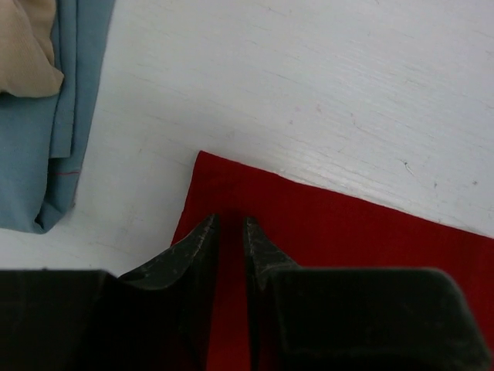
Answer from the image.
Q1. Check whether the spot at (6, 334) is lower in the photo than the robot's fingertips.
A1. Yes.

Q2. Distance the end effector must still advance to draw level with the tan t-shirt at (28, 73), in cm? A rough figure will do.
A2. About 3 cm.

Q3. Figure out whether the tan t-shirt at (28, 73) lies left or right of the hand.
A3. Left.

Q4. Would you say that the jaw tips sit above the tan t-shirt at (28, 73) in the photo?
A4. No.

